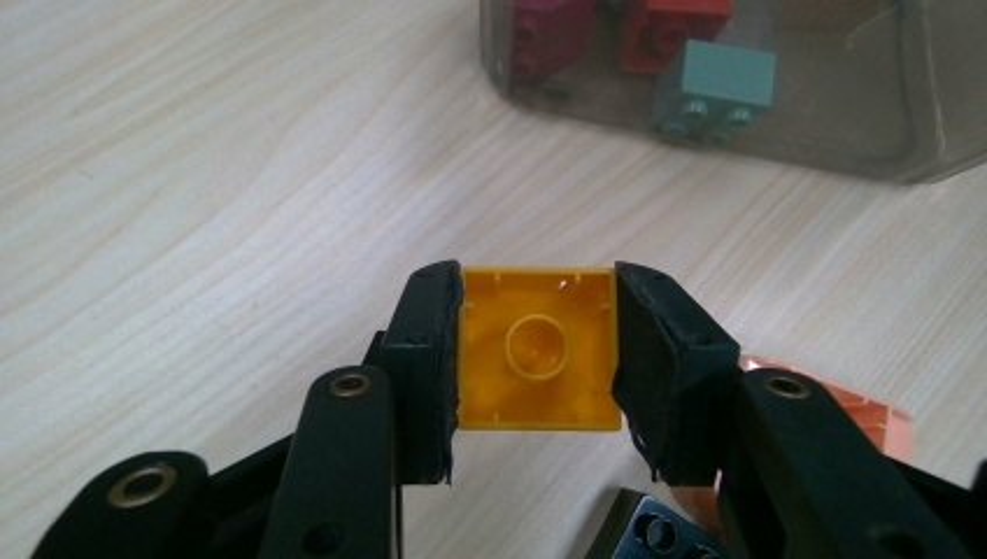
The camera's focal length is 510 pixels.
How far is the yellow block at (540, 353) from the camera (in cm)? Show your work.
Actual size ≈ 3.1 cm
Opposite edges: (540, 269), (540, 427)
Size in the image = 427 - 269 = 158 px
Distance from the camera = focal length * actual size / size in the image = 510 * 3.1 / 158 = 10.0 cm
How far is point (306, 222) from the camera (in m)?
0.18
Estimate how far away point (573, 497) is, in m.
0.16
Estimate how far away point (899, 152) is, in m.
0.21
